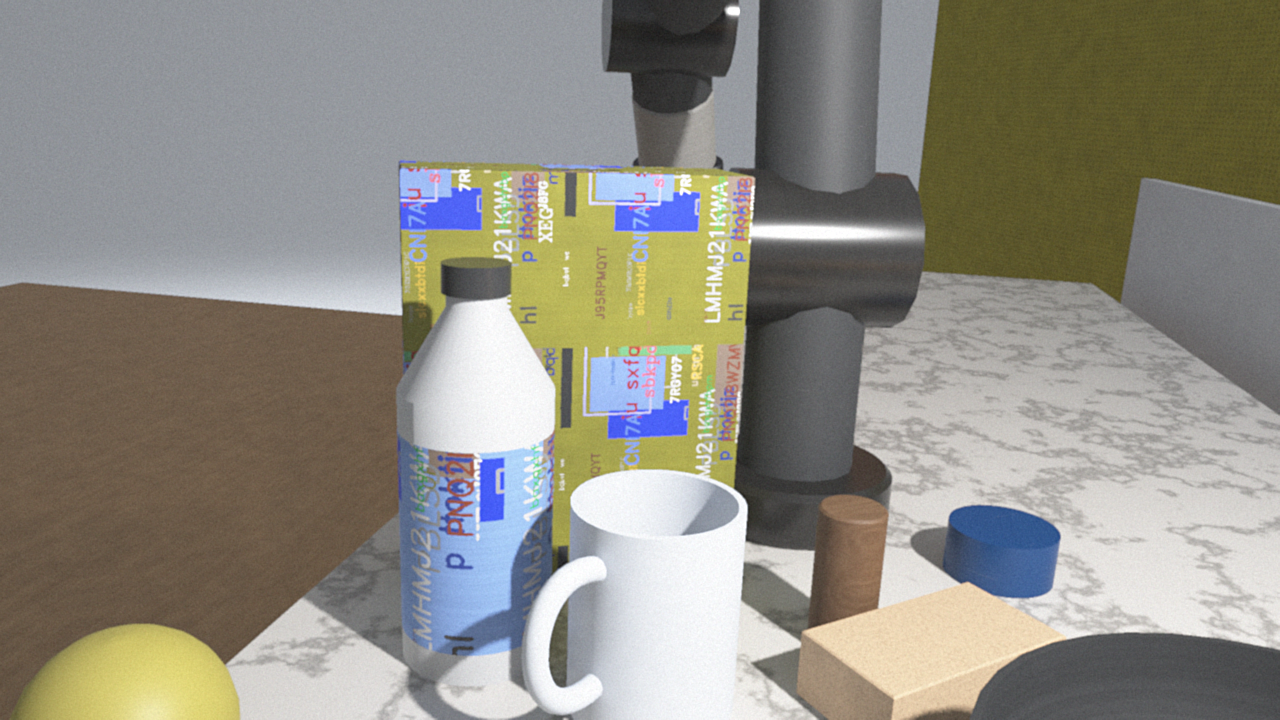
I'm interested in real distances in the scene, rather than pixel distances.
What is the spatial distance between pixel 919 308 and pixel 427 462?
102.5 centimetres

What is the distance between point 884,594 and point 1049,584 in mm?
93

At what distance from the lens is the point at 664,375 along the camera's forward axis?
0.510 meters

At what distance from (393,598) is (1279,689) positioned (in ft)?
1.259

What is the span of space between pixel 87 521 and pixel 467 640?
256.9 centimetres

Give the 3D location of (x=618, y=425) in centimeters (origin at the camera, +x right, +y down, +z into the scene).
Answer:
(-1.1, 3.4, 51.1)

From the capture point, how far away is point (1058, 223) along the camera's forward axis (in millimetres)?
4012

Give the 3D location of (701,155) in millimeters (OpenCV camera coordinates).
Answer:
(56, -185, 881)

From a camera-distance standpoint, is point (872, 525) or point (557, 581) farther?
point (872, 525)

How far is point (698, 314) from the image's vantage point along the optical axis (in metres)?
0.506

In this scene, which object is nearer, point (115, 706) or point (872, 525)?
point (115, 706)

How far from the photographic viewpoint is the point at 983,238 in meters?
4.532

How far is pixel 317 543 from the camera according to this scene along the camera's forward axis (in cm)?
249.2

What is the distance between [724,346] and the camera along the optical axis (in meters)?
0.514

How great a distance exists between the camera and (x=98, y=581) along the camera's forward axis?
2.257 metres

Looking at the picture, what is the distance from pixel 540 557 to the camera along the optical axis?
431mm

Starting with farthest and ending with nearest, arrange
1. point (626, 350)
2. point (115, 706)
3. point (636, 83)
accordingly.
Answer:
point (636, 83), point (626, 350), point (115, 706)
